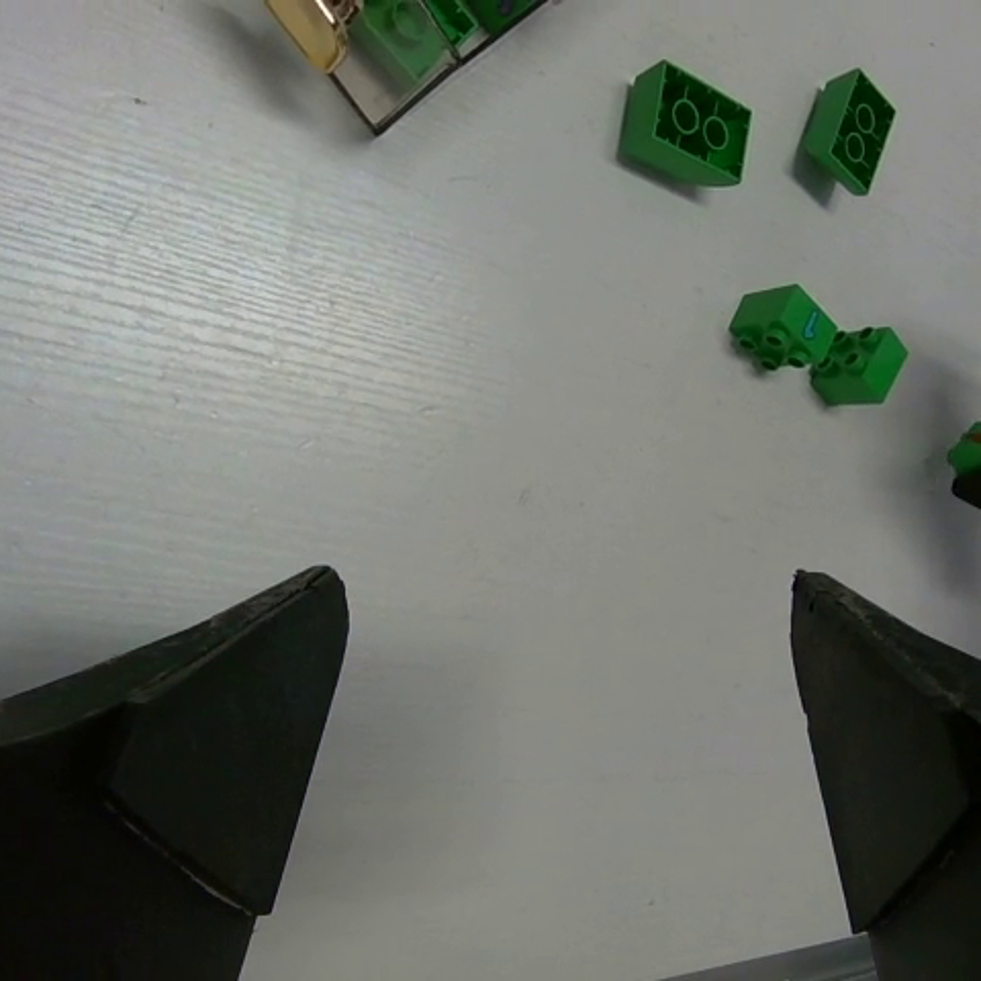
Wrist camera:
The z-distance from the camera to the lime green lego near [861, 368] is 0.368 meters.
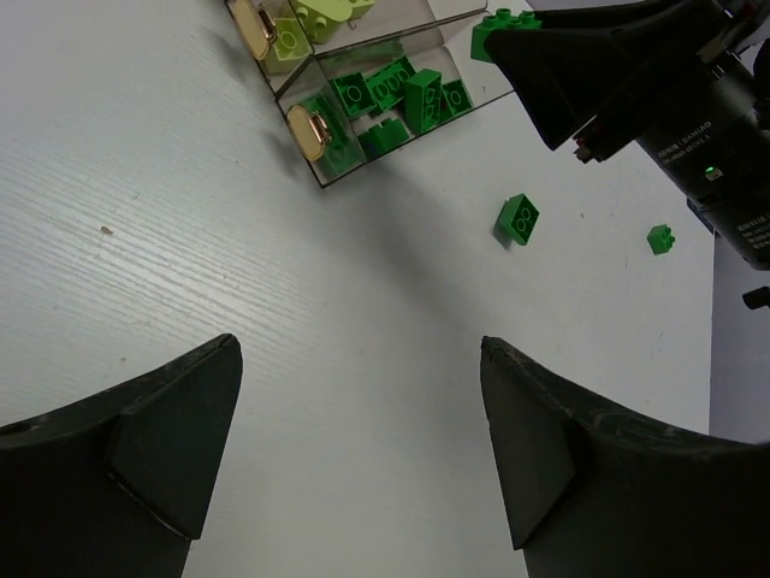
The z-distance from the camera to the dark green lego near [386, 83] is 0.418 meters.
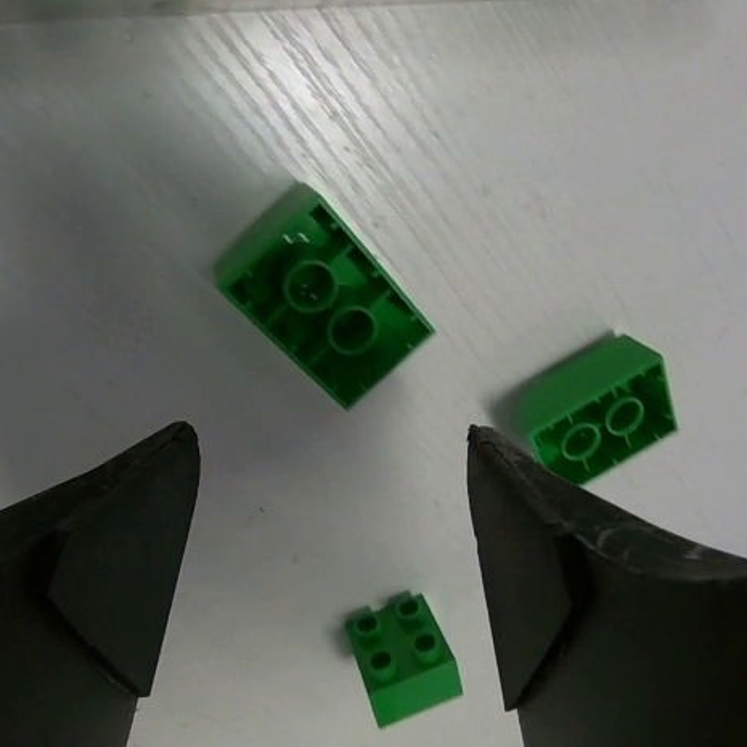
The z-distance from the camera to the green brick near [297, 273] is 0.151 meters.
